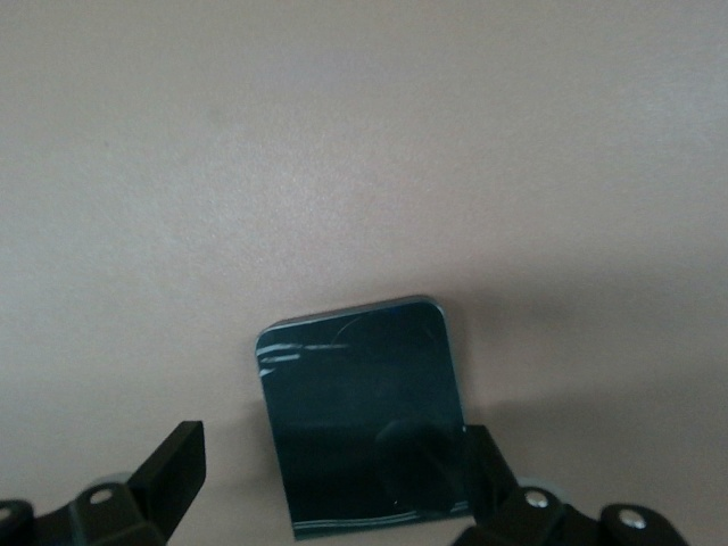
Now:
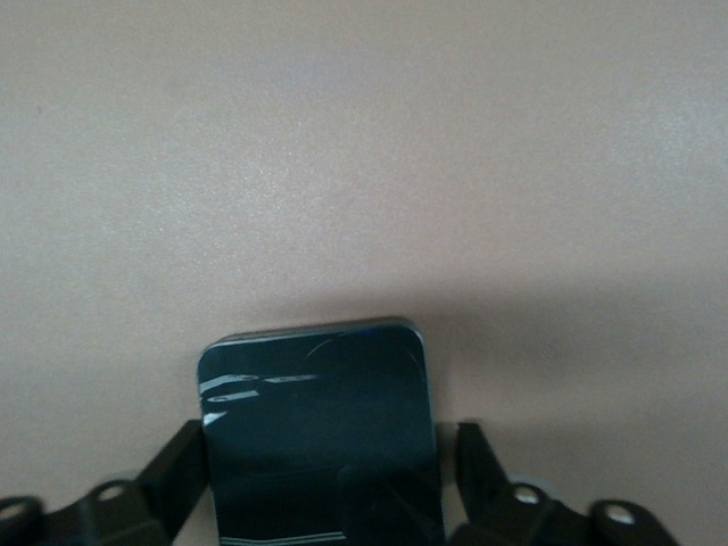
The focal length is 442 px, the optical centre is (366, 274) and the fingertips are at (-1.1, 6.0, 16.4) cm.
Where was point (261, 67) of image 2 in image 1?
[287, 91]
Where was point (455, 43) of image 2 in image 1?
[452, 53]
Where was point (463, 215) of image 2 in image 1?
[471, 203]
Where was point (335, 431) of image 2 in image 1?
[372, 399]
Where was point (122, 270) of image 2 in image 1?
[184, 273]
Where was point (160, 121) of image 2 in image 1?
[206, 144]
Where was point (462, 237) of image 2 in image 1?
[472, 222]
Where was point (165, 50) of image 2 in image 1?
[205, 84]
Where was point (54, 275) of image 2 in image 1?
[128, 282]
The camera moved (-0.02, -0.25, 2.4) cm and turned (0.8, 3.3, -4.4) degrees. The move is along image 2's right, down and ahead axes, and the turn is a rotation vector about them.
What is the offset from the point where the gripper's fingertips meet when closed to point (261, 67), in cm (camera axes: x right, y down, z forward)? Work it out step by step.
Match in image 1: (287, 91)
Lens distortion: small
Without the rotation = (287, 91) rotated by (-0.8, -3.3, 4.4) degrees = (275, 90)
Parallax in y = 90 - 67 = 23 px
Pixels from centre = 90 - 274 = -184 px
Depth = (focal length × move down - pixels from centre × move ahead) / parallax = (442 × (-0.25) - (-184) × 2.4) / 23 = (-110.5 - (-441.6)) / 23 = 331.1 / 23 = 14.4 cm
Right of the camera = (x - centre x) × depth / focal length = (261 - 366) × 14.4 / 442 = -3.4 cm
Down from the camera = (y - centre y) × depth / focal length = (67 - 274) × 14.4 / 442 = -6.7 cm
From the fingertips = (right, down, depth) - fingertips = (-3.4, -6.7, 14.4) - (-1.1, 6.0, 16.4) = (-2.3, -12.7, -2.0) cm
Would closing now pinch that exact spot? no
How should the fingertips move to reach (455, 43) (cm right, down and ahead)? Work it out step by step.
Match in image 1: (452, 53)
Lens distortion: small
Without the rotation = (452, 53) rotated by (-0.8, -3.3, 4.4) degrees = (441, 69)
Parallax in y = 69 - 43 = 26 px
Pixels from centre = 69 - 274 = -205 px
Depth = (focal length × move down - pixels from centre × move ahead) / parallax = (442 × (-0.25) - (-205) × 2.4) / 26 = (-110.5 - (-492)) / 26 = 381.5 / 26 = 14.7 cm
Right of the camera = (x - centre x) × depth / focal length = (455 - 366) × 14.7 / 442 = 3.0 cm
Down from the camera = (y - centre y) × depth / focal length = (43 - 274) × 14.7 / 442 = -7.7 cm
From the fingertips = (right, down, depth) - fingertips = (3.0, -7.7, 14.7) - (-1.1, 6.0, 16.4) = (4.1, -13.7, -1.7) cm
Would closing now pinch that exact spot? no
